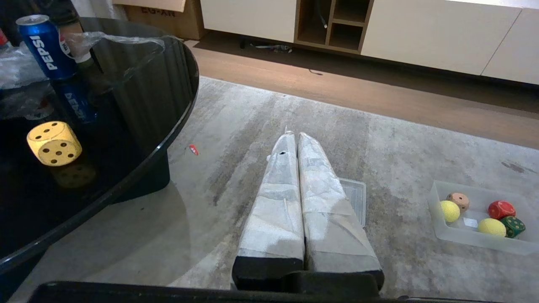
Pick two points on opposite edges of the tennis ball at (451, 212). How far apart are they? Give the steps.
True size ≈ 6.2 cm
Edges: (448, 200), (454, 221)
Apparent size = √((454 - 448)² + (221 - 200)²) = 22 px
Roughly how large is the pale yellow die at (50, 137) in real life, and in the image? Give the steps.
True size ≈ 6.7 cm
Edges: (42, 123), (65, 164)
Apparent size = √((65 - 42)² + (164 - 123)²) = 47 px
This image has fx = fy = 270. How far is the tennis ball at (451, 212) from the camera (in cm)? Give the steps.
Distance from the camera = focal length · true size / apparent size = 270 · 6.2 / 22 = 76.1 cm
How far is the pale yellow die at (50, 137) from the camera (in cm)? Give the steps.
Distance from the camera = focal length · true size / apparent size = 270 · 6.7 / 47 = 38.5 cm
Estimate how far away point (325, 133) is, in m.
1.149
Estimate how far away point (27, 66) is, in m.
0.569
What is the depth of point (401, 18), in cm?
127.0
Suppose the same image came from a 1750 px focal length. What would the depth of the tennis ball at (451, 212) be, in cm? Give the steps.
Distance from the camera = focal length · true size / apparent size = 1750 · 6.2 / 22 = 493.2 cm
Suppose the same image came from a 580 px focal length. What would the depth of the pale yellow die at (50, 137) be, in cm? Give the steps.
Distance from the camera = focal length · true size / apparent size = 580 · 6.7 / 47 = 82.7 cm
